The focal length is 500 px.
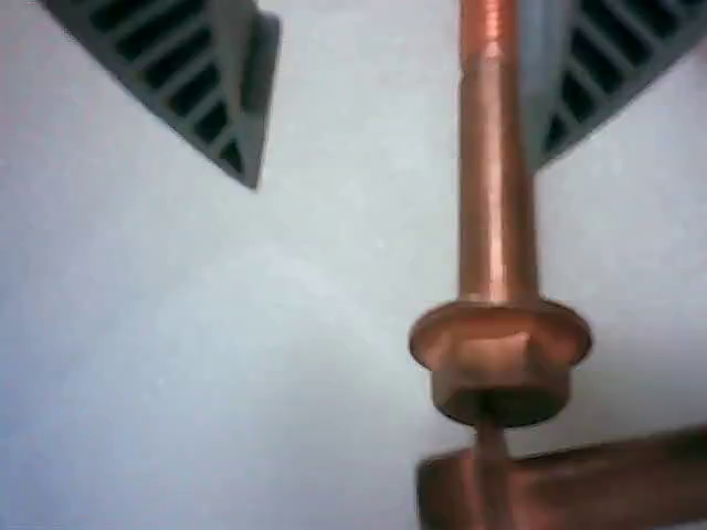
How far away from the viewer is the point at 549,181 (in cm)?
15.2

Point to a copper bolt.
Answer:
[497,221]

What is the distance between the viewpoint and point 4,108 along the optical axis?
0.138 m
